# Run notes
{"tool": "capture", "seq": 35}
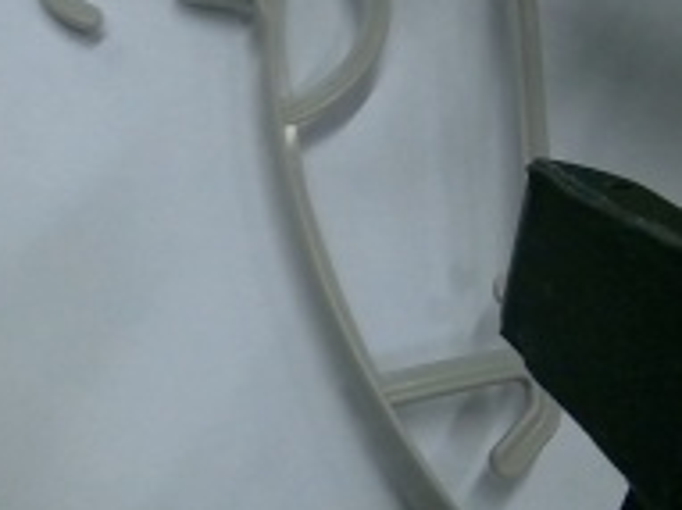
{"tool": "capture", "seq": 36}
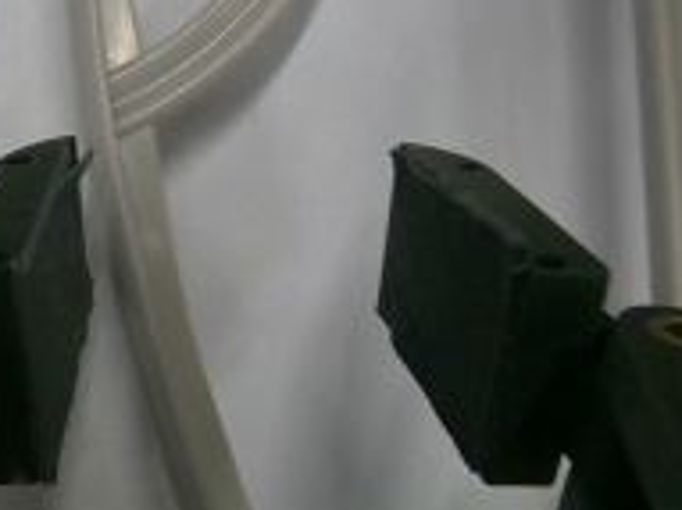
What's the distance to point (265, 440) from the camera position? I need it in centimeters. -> 12.3
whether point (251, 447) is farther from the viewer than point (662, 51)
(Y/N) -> N.
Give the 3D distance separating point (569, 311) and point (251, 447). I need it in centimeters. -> 5.9
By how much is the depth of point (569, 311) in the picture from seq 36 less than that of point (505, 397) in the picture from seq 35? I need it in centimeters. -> 18.5
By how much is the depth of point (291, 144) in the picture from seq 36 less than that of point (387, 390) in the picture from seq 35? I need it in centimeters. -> 10.9
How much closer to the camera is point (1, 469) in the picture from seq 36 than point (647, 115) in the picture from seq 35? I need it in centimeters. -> 28.0
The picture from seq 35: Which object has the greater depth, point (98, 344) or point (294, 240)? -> point (294, 240)
